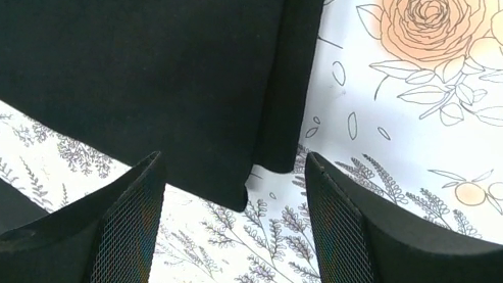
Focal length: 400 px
(1) Do you need to move left to be aligned with the black cloth at pixel (134, 3)?
Solution: yep
(2) After going 2 inches forward, am I still short of the black cloth at pixel (134, 3)?
Solution: yep
